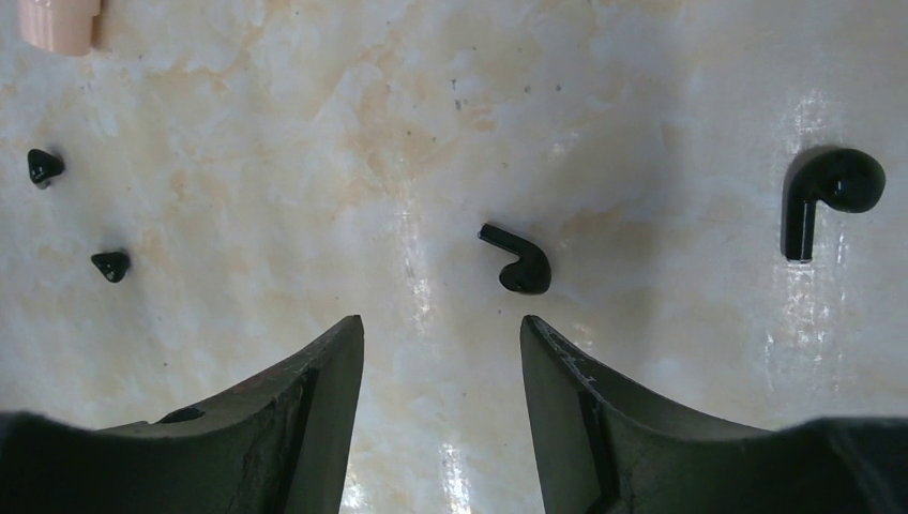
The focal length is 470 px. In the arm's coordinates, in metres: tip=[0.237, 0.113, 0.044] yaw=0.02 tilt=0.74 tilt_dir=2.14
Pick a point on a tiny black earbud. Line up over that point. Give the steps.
Tiny black earbud: at (525, 277)
Spot straight below the gripper: (480, 294)
Offset right in the image ≈ 0.018 m
Offset up in the image ≈ 0.010 m
Image right, in the arm's axes = (cos(yaw), sin(yaw)) = (cos(0.02), sin(0.02)) = (1.000, 0.020)
Image up, in the arm's axes = (-sin(yaw), cos(yaw)) = (-0.020, 1.000)
Move = offset right × image right + offset up × image up = 0.018 × (1.000, 0.020) + 0.010 × (-0.020, 1.000) = (0.018, 0.010) m
Goal = tip + move = (0.237, 0.113) + (0.018, 0.010) = (0.255, 0.123) m
Length of the move = √(0.018² + 0.010²) = 0.021 m
Lined up to begin with (within 0.02 m)? 0.021 ≥ 0.02, so no
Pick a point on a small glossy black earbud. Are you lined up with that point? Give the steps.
Small glossy black earbud: at (45, 166)
Spot straight below the gripper: (480, 294)
Offset right in the image ≈ -0.261 m
Offset up in the image ≈ 0.041 m
Image right, in the arm's axes = (cos(yaw), sin(yaw)) = (cos(0.02), sin(0.02)) = (1.000, 0.020)
Image up, in the arm's axes = (-sin(yaw), cos(yaw)) = (-0.020, 1.000)
Move = offset right × image right + offset up × image up = -0.261 × (1.000, 0.020) + 0.041 × (-0.020, 1.000) = (-0.262, 0.036) m
Goal = tip + move = (0.237, 0.113) + (-0.262, 0.036) = (-0.025, 0.149) m
Length of the move = √((-0.262)² + 0.036²) = 0.264 m
Lined up (within 0.02 m)? 0.264 ≥ 0.02, so no
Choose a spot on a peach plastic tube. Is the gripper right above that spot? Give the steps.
Peach plastic tube: at (45, 21)
Spot straight below the gripper: (480, 294)
Offset right in the image ≈ -0.197 m
Offset up in the image ≈ 0.107 m
Image right, in the arm's axes = (cos(yaw), sin(yaw)) = (cos(0.02), sin(0.02)) = (1.000, 0.020)
Image up, in the arm's axes = (-sin(yaw), cos(yaw)) = (-0.020, 1.000)
Move = offset right × image right + offset up × image up = -0.197 × (1.000, 0.020) + 0.107 × (-0.020, 1.000) = (-0.199, 0.103) m
Goal = tip + move = (0.237, 0.113) + (-0.199, 0.103) = (0.038, 0.216) m
Length of the move = √((-0.199)² + 0.103²) = 0.224 m
Lined up (within 0.02 m)? 0.224 ≥ 0.02, so no
